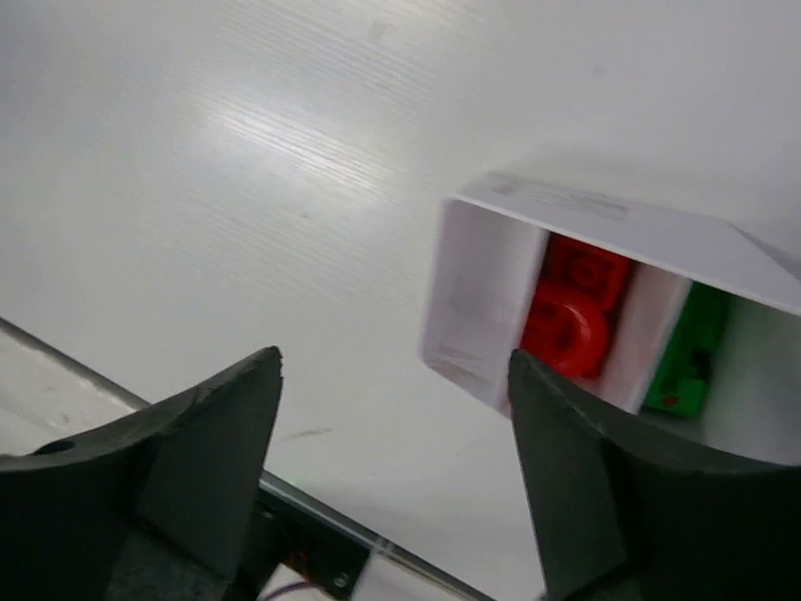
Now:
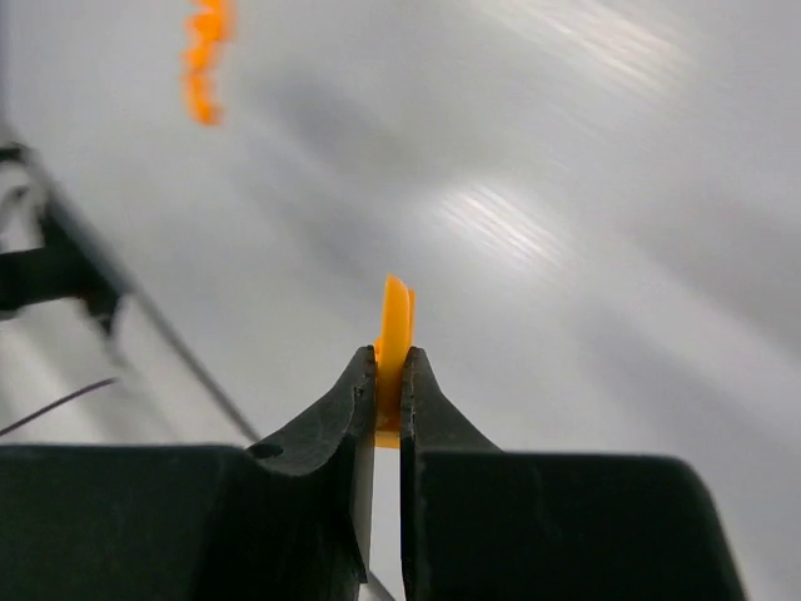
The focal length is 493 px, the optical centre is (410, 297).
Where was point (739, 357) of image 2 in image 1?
[345, 123]
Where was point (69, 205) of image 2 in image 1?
out of view
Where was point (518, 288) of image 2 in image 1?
[200, 119]
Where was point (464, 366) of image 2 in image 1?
[189, 201]
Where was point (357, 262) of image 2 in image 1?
[83, 137]
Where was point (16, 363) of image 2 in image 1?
out of view
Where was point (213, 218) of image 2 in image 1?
out of view
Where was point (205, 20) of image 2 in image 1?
out of view
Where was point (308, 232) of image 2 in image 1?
[36, 122]
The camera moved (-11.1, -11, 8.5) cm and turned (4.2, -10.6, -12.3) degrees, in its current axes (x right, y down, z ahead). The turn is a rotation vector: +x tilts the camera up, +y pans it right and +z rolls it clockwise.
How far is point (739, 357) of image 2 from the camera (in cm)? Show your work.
In image 1: (345, 123)
Lens distortion: small
With the camera's turn undone = (345, 123) rotated by (-4.2, 10.6, 12.3) degrees = (470, 163)
Parallax in x = 470 - 739 = -269 px
Pixels from centre = 470 - 410 = 60 px
Depth = (focal length * move right - pixels from centre * move ahead) / parallax = (493 * (-11.1) - 60 * 8.5) / (-269) = (-5472.3 - 510) / (-269) = -5982.3 / (-269) = 22.2 cm
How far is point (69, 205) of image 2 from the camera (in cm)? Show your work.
In image 1: out of view, so can't triangulate
Depth ~ 52.5 cm
